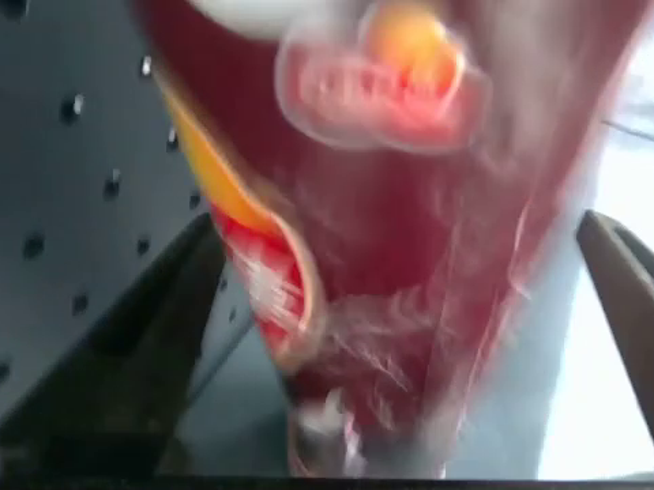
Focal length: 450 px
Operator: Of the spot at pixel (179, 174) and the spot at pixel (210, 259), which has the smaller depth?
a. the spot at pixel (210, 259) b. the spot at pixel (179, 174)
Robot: a.
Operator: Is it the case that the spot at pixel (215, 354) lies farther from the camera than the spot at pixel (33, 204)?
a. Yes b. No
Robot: a.
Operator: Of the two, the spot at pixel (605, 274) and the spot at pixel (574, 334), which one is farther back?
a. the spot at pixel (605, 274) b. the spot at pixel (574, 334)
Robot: b.
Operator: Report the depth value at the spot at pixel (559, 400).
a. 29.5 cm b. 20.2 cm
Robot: b.
